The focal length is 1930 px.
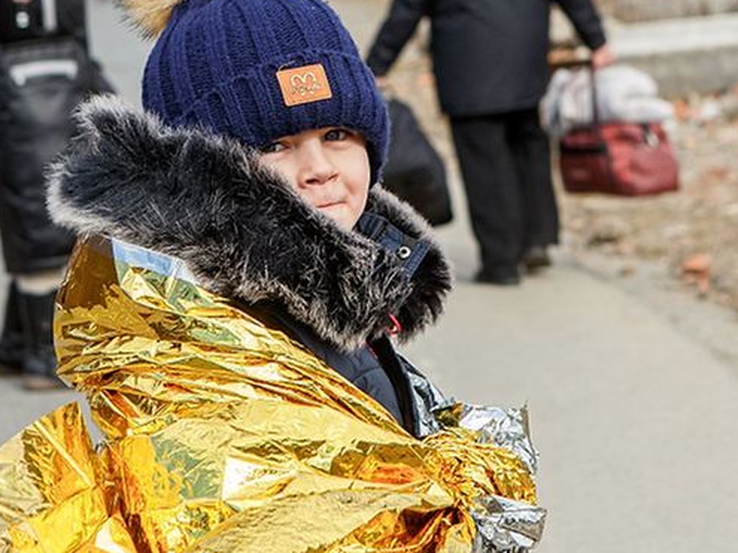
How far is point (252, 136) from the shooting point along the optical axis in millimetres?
2694

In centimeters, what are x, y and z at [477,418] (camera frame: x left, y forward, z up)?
(-15, 268, -20)

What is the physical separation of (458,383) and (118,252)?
4.54m

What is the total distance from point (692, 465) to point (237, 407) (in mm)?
3766

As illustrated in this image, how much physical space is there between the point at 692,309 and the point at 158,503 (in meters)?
6.14

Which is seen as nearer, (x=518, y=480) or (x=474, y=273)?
(x=518, y=480)

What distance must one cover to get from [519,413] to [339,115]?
0.49m

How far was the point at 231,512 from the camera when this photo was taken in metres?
2.28

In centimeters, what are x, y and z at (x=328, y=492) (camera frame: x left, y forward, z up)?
(5, 229, -26)

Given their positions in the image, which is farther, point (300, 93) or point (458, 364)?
point (458, 364)

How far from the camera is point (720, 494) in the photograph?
563 centimetres

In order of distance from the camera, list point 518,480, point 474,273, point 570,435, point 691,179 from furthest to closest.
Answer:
1. point 691,179
2. point 474,273
3. point 570,435
4. point 518,480

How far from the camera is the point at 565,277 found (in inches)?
354

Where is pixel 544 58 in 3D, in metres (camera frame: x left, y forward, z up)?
(-0.79, 8.71, 0.98)

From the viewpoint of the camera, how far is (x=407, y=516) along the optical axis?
232 cm

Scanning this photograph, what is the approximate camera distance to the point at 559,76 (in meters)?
9.75

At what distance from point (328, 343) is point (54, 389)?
459 cm

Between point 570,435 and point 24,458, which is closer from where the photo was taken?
point 24,458

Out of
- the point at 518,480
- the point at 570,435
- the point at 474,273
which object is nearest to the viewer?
the point at 518,480

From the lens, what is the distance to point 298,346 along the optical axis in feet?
8.26

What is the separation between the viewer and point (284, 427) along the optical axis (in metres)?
2.33

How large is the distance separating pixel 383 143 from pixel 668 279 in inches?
244

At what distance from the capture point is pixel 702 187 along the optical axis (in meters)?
10.9
